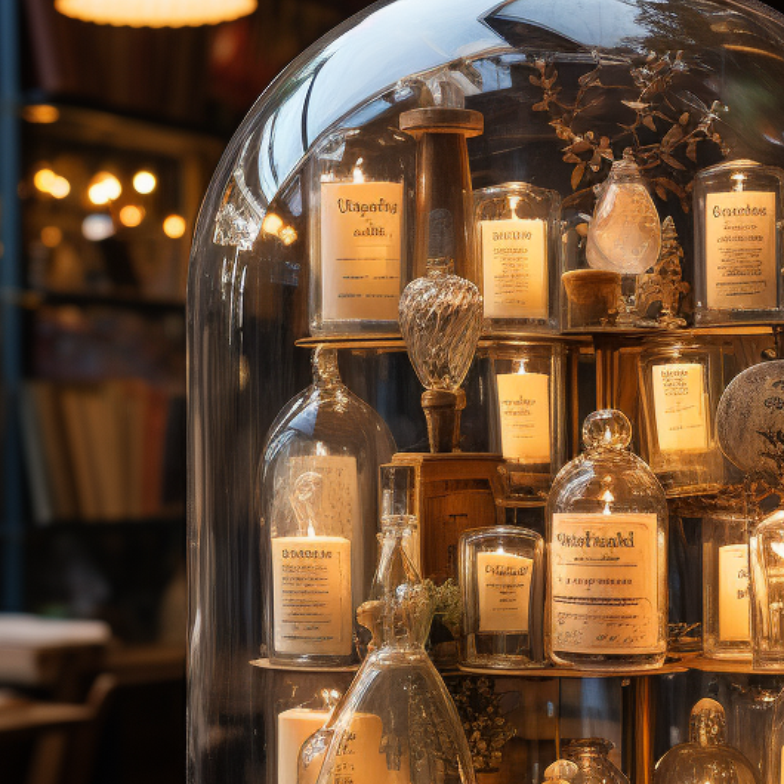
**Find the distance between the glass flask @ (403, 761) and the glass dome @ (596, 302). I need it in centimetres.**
about 21.9 centimetres

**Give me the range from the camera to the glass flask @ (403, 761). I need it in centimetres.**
about 117.7 centimetres

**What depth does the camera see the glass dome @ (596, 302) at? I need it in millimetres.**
about 1220 millimetres

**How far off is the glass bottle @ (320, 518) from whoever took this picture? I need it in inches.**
about 49.1 inches

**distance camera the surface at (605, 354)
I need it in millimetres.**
about 1237 millimetres

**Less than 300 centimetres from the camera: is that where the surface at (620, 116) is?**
yes

